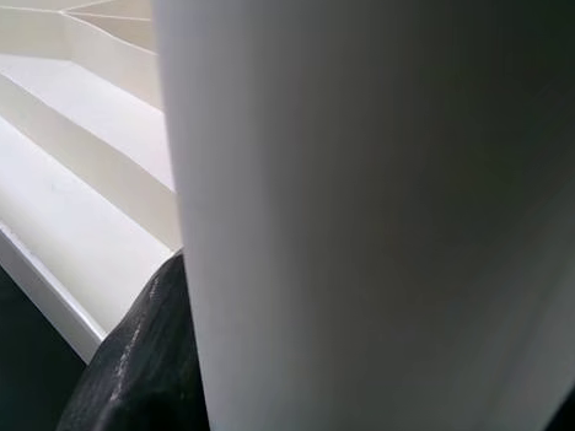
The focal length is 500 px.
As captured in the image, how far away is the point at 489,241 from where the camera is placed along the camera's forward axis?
0.178 ft

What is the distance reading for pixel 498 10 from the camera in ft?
0.146

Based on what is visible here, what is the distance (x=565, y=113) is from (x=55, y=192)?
18.5cm

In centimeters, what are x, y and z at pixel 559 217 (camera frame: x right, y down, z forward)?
(2.9, 0.0, 5.3)

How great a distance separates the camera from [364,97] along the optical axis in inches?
1.97

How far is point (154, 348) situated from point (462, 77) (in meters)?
0.046

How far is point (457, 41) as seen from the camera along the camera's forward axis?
0.046 metres

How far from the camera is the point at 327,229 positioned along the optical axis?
0.057 meters

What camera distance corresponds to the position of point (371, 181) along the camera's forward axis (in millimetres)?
53

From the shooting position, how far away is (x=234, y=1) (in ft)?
0.171

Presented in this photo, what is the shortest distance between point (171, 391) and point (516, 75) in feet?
0.163

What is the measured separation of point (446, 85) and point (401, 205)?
0.043 feet

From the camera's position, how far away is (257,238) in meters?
0.060

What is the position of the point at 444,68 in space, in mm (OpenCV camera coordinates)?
(15, -14, 47)

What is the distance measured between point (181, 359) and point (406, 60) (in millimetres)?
42

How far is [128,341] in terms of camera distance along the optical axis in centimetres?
6.1

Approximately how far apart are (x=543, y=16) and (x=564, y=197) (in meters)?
0.019

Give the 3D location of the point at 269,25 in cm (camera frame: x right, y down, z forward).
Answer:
(-0.2, -2.0, 5.1)
